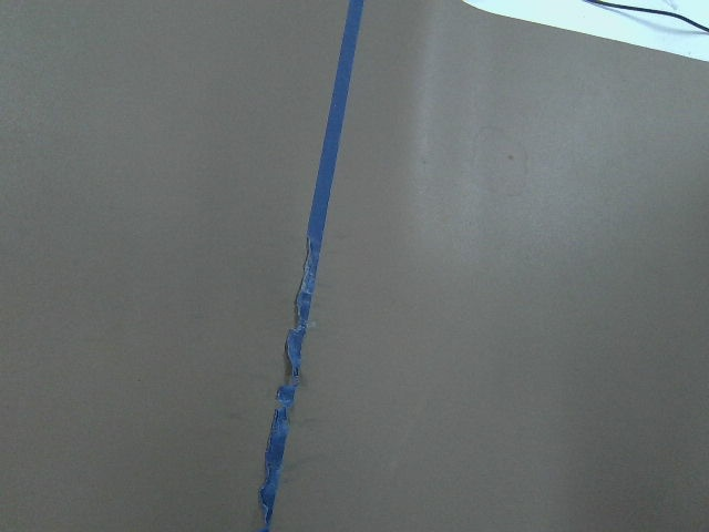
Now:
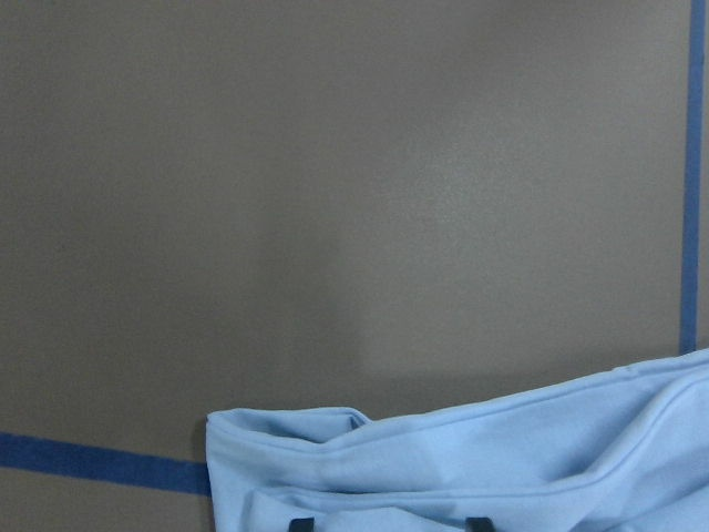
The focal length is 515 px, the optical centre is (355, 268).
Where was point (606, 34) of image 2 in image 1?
out of view
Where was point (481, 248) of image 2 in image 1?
out of view
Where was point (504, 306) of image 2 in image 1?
out of view
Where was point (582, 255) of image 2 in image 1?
out of view
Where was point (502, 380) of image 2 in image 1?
out of view
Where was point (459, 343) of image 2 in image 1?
out of view
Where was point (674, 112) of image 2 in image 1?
out of view
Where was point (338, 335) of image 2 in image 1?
out of view
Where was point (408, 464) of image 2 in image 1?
out of view
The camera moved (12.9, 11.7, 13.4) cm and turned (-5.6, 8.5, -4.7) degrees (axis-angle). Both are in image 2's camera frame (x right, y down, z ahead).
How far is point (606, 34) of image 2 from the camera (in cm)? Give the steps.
Same point in image 1: out of view, so can't triangulate
Depth by eye ≈ 26.1 cm
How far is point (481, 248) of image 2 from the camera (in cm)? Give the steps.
Same point in image 1: out of view, so can't triangulate
Depth by eye ≈ 21.9 cm
